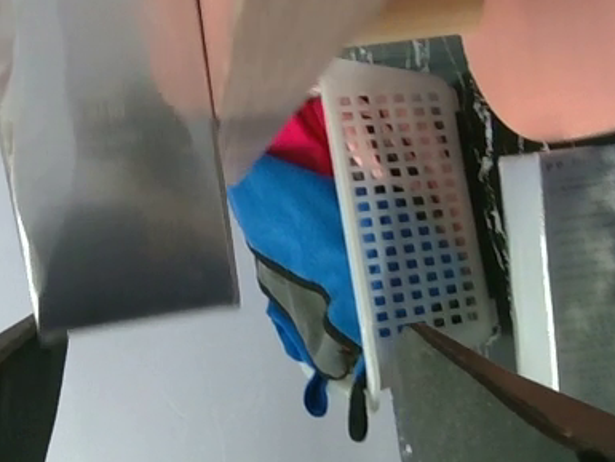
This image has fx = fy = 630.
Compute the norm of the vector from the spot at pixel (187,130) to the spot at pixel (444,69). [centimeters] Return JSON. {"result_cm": 41.1}
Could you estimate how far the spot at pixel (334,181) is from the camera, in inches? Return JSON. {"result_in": 17.7}
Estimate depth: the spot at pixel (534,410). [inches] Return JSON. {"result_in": 3.6}
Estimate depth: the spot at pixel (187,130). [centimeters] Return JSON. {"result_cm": 10.5}
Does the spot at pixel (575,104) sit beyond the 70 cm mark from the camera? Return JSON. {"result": false}
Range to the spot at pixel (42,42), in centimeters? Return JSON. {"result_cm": 9.9}
